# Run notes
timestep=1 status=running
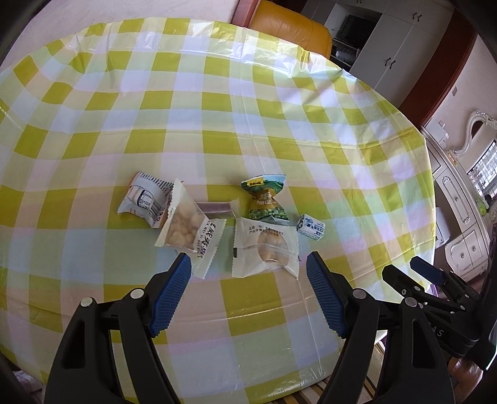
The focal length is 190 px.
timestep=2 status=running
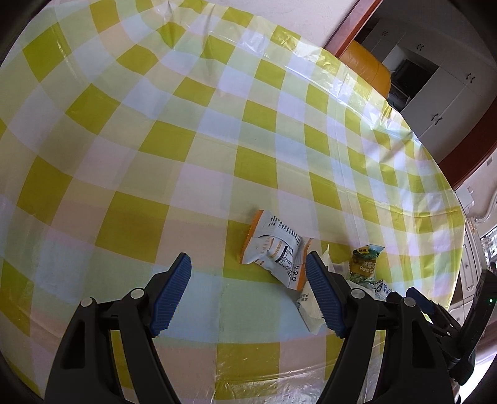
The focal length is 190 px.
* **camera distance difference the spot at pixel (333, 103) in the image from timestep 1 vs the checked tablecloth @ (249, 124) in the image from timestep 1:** 0.080 m
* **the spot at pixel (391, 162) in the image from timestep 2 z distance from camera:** 0.379 m
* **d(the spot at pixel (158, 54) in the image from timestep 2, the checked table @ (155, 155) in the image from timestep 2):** 0.197 m
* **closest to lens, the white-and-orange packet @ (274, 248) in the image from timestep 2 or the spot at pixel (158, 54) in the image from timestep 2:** the white-and-orange packet @ (274, 248) in the image from timestep 2
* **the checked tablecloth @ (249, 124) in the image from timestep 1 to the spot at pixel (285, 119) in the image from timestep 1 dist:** 0.092 m
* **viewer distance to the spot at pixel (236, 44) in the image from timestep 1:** 0.328 m
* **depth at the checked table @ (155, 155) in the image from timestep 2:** 0.184 m
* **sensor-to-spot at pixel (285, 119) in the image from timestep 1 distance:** 0.360 m
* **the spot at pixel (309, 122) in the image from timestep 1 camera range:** 0.372 m
